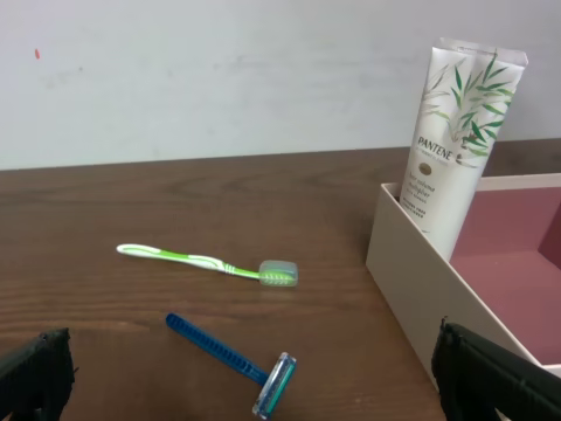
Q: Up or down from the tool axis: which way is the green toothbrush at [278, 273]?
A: Shift down.
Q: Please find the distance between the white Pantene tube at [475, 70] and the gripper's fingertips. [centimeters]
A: About 25.7 centimeters.
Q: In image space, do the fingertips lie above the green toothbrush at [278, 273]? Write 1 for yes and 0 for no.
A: 0.
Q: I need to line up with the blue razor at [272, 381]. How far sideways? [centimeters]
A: 1.9 centimeters to the right, more or less.
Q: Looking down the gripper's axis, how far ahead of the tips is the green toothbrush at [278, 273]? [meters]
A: Close to 0.223 meters.
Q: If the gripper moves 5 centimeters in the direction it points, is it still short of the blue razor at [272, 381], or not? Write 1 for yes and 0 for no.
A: 1
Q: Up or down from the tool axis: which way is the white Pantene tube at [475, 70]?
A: Go up.
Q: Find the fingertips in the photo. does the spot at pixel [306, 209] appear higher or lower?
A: The spot at pixel [306, 209] is higher in the photo.
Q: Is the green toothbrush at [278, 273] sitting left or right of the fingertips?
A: Right.
